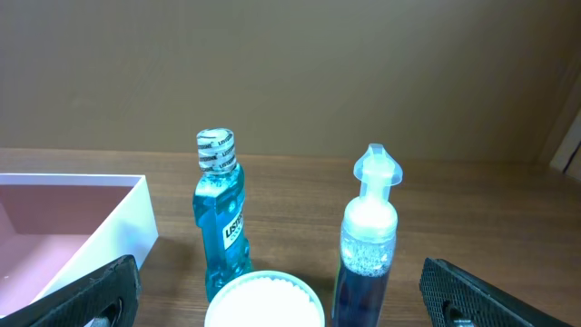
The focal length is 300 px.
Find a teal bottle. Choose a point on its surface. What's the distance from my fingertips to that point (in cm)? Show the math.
Where the fingertips would meet: at (287, 270), depth: about 9.5 cm
Teal bottle: at (219, 194), depth: about 24.6 cm
Ahead = object depth - fingertip depth = 24.6 - 9.5 = 15.1 cm
Right of the fingertips: about -5.7 cm
Down from the fingertips: about -0.8 cm
Distance = sqrt(ahead^2 + right^2 + down^2) = sqrt(15.1^2 + (-5.7)^2 + (-0.8)^2) = 16.2 cm
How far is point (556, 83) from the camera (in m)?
0.563
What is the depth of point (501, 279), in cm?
33.9
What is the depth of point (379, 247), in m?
0.216
